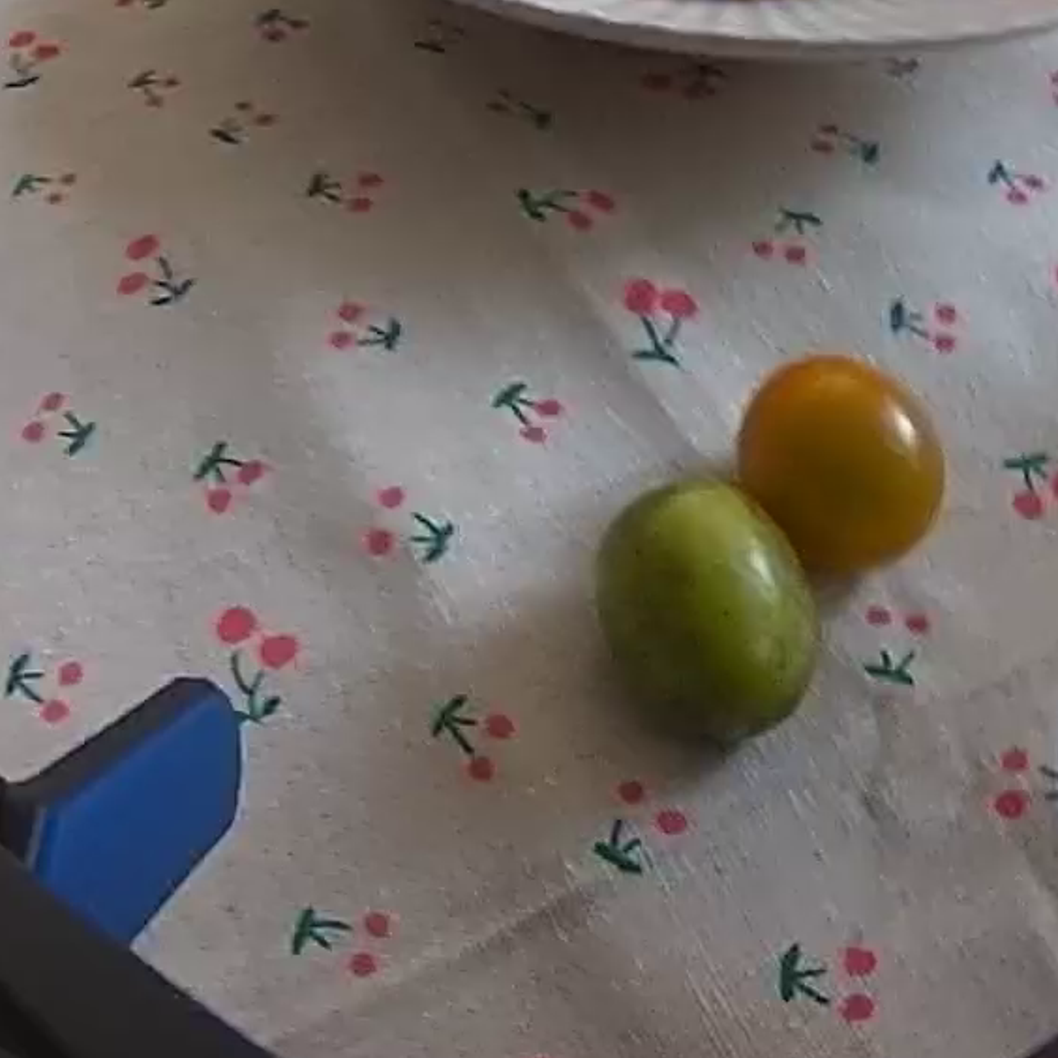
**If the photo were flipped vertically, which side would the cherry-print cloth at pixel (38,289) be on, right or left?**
left

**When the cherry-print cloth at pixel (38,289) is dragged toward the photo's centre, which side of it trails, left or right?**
left

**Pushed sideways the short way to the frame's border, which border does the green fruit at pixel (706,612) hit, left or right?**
right

